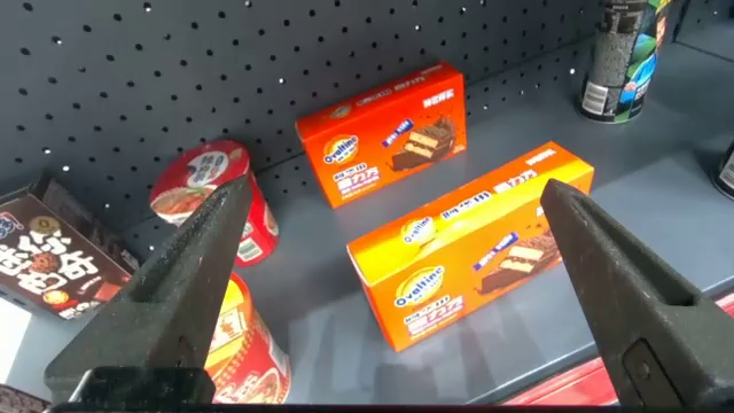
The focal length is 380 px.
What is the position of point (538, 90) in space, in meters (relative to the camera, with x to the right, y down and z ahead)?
(0.217, -0.152, 0.474)

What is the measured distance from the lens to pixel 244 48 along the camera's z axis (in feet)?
1.114

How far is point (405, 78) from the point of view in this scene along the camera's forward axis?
391 millimetres

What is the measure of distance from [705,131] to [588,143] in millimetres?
113

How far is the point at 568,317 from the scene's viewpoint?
291mm

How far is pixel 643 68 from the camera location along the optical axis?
371mm

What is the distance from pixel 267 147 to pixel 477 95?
25.3 cm

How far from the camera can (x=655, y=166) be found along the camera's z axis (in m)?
0.372

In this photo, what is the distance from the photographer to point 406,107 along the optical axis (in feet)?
1.243

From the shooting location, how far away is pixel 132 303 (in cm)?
7.4

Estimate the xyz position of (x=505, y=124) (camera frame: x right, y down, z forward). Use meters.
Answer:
(0.169, -0.105, 0.460)

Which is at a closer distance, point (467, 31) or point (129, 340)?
point (129, 340)

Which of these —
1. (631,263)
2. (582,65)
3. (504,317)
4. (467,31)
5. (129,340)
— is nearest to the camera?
(129,340)

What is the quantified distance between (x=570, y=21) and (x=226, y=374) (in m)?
0.491

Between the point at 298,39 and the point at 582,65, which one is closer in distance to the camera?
the point at 298,39

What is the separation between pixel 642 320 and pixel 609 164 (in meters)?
0.370

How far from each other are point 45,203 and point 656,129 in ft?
1.984

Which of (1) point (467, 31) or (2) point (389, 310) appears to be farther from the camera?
(1) point (467, 31)

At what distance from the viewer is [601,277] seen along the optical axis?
0.091 meters

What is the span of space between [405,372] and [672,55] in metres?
0.520

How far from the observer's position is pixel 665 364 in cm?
7.1

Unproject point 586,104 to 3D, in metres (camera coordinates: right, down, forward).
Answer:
(0.248, -0.119, 0.423)

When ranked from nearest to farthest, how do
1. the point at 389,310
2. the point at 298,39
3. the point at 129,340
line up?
1. the point at 129,340
2. the point at 389,310
3. the point at 298,39
